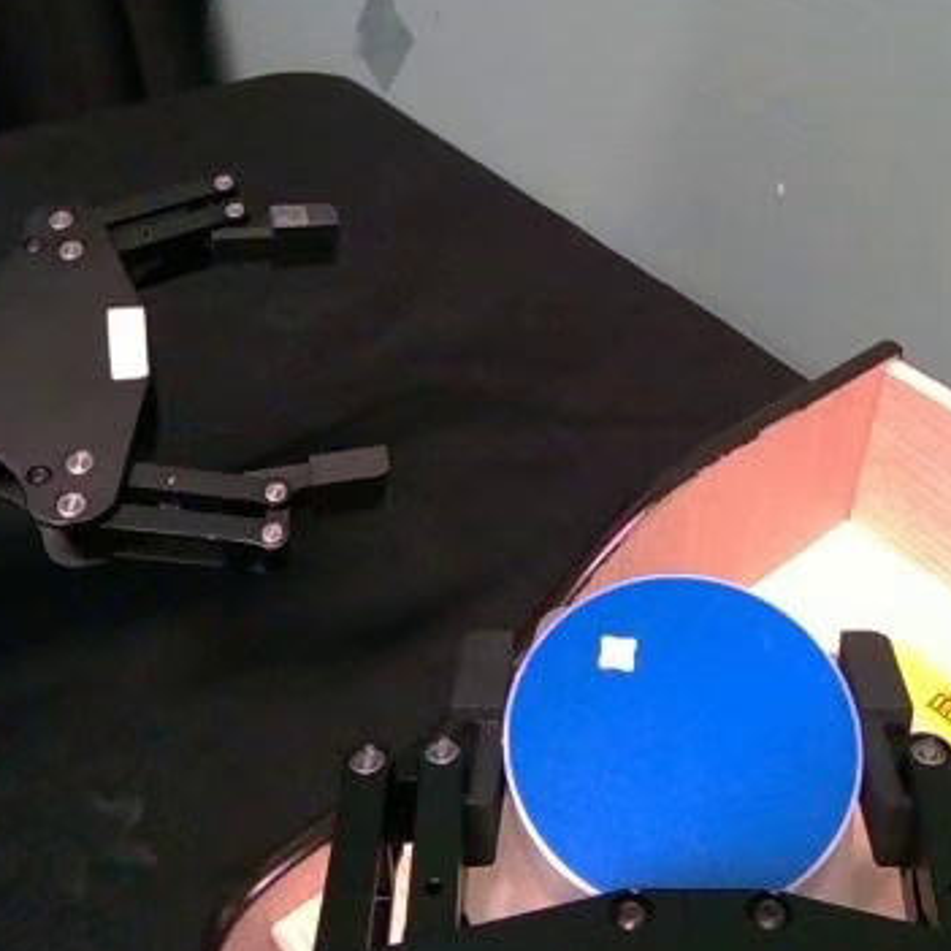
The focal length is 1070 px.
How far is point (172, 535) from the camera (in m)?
0.233
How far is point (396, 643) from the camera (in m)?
0.353
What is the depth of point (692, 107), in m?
0.489
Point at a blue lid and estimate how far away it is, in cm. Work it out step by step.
Location: (684, 743)
Edges: (507, 736), (856, 730)
Apparent size = √((856 - 507)² + (736 - 730)²) = 349 px
Actual size ≈ 4.7 cm
Depth = focal length · actual size / apparent size = 1070 · 4.7 / 349 = 14.4 cm
